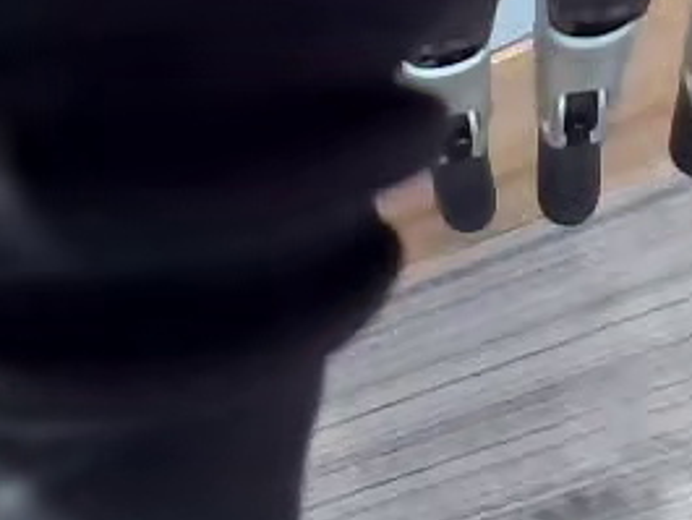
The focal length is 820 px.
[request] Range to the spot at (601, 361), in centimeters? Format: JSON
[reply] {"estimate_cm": 60.2}
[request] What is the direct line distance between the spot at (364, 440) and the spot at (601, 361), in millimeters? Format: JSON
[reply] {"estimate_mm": 190}
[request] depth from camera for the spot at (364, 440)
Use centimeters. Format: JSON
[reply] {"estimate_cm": 61.7}
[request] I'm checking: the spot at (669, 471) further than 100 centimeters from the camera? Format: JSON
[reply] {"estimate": false}
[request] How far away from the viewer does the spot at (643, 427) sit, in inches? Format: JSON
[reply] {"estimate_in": 22.7}
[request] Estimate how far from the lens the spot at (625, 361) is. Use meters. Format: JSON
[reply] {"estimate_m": 0.599}
